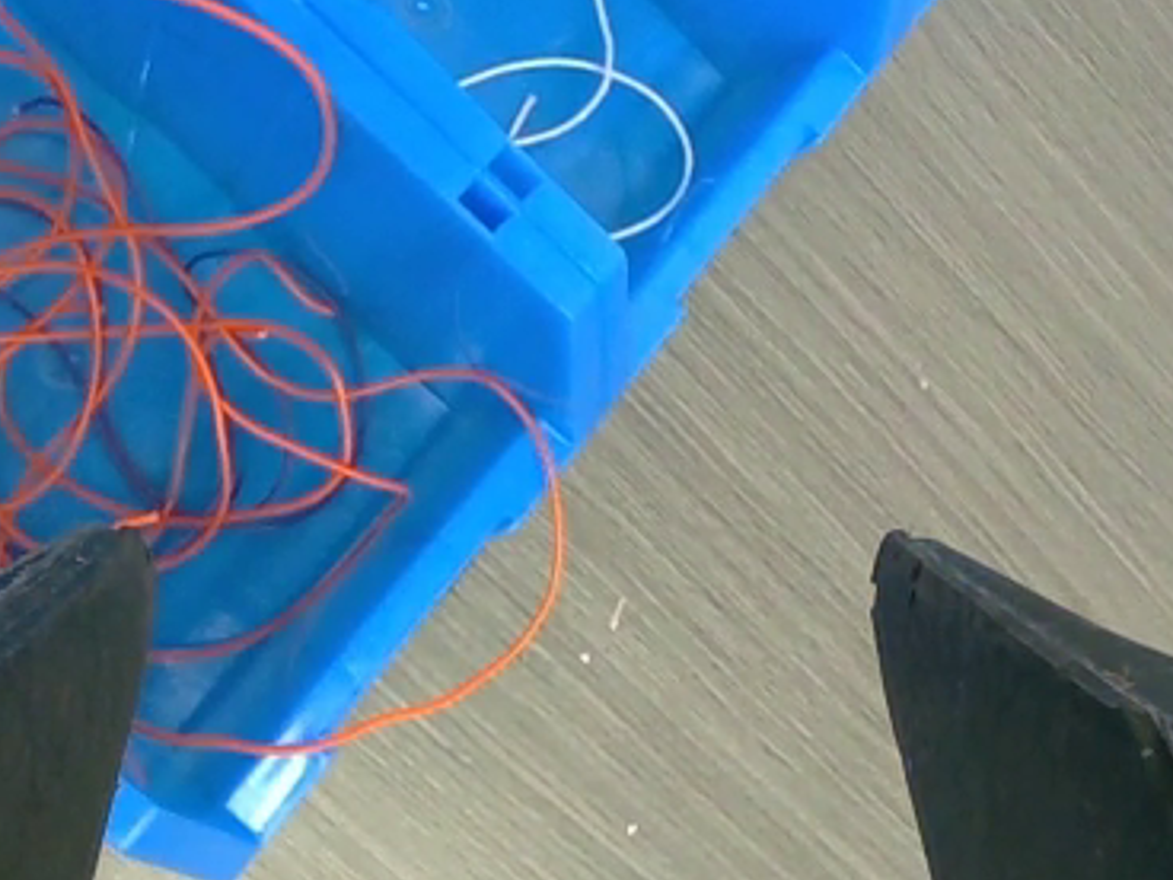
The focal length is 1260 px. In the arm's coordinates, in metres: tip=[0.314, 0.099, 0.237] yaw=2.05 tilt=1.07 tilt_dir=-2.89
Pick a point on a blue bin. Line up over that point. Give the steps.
Blue bin: pixel (568, 275)
Spot straight below the gripper: (228, 582)
Gap right in the image ≈ 0.056 m
Gap up in the image ≈ 0.066 m
Image right, in the arm's axes = (cos(yaw), sin(yaw)) = (cos(2.05), sin(2.05)) = (-0.461, 0.887)
Image up, in the arm's axes = (-sin(yaw), cos(yaw)) = (-0.887, -0.461)
Move = gap right × image right + gap up × image up = 0.056 × (-0.461, 0.887) + 0.066 × (-0.887, -0.461) = (-0.084, 0.019) m
Target = tip + move = (0.314, 0.099) + (-0.084, 0.019) = (0.230, 0.118) m
Distance to move = √((-0.084)² + 0.019²) = 0.086 m
Lined up to begin with (within 0.02 m)? 0.086 ≥ 0.02, so no
